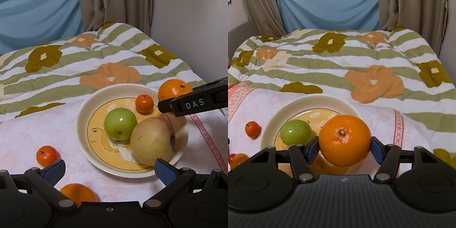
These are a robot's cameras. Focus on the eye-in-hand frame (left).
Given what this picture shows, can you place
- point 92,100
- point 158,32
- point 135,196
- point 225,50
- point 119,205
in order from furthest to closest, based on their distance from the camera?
point 158,32 → point 225,50 → point 92,100 → point 135,196 → point 119,205

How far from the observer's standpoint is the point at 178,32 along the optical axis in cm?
91.7

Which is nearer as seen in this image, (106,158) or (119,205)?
(119,205)

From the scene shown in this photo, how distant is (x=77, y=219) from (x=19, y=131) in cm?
29.6

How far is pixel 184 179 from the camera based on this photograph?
0.080 meters

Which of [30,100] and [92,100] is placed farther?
[30,100]

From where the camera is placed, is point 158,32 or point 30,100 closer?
point 30,100

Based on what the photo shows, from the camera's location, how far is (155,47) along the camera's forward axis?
0.844 m

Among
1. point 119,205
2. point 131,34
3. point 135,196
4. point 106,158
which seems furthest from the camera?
point 131,34

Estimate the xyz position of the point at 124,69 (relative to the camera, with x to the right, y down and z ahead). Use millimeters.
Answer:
(52, -217, 693)

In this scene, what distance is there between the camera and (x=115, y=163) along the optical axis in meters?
0.227

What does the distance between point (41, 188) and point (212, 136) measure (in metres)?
0.316

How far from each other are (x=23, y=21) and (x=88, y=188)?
57.01 inches

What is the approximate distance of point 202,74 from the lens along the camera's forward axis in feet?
2.778

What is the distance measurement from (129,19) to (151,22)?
0.708 feet

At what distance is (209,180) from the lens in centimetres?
7.3

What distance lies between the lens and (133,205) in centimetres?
5.7

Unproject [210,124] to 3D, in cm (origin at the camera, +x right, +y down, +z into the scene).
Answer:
(21.5, 1.8, 27.9)

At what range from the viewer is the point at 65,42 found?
0.985 m

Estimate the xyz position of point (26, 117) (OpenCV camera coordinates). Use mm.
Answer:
(-204, 4, 306)

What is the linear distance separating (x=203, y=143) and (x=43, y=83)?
69.6 centimetres

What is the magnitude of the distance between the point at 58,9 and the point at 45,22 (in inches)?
6.90

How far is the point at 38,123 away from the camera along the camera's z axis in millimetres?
288
